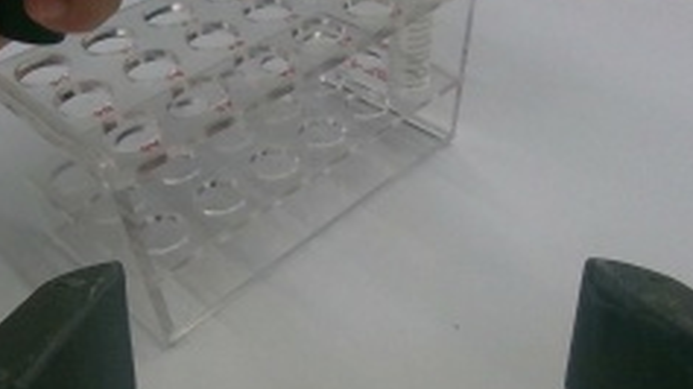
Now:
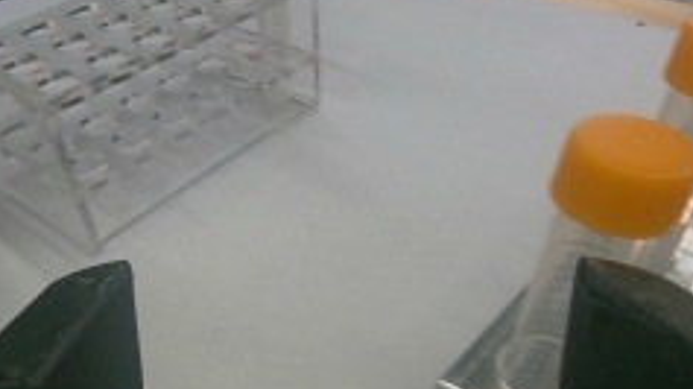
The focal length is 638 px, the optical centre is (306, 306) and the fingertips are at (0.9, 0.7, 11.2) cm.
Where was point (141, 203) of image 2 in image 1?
[234, 278]
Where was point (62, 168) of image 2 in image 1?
[127, 234]
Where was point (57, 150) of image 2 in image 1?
[120, 208]
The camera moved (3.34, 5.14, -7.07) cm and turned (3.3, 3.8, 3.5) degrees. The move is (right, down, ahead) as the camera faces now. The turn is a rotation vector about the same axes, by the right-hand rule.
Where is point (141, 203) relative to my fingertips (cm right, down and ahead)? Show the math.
Match in image 1: (234, 278)
Lens distortion: small
Corrected for the turn = (234, 278) rotated by (-3.3, -3.8, -3.5) degrees = (190, 320)
Disparity in y = 320 − 203 = 117 px
Pixels from centre = 320 − 306 = 14 px
Depth = (focal length × move down − pixels from centre × move ahead) / disparity = (638 × 5.14 − 14 × (-7.07)) / 117 = (3279.32 − (-98.98)) / 117 = 3378.3 / 117 = 28.9 cm
Right of the camera = (x − centre x) × depth / focal length = (141 − 306) × 28.9 / 638 = -7.5 cm
Down from the camera = (y − centre y) × depth / focal length = (203 − 306) × 28.9 / 638 = -4.7 cm
From the fingertips = (right, down, depth) − fingertips = (-7.5, -4.7, 28.9) − (0.9, 0.7, 11.2) = (-8.4, -5.4, 17.7) cm
Between the fingers? no
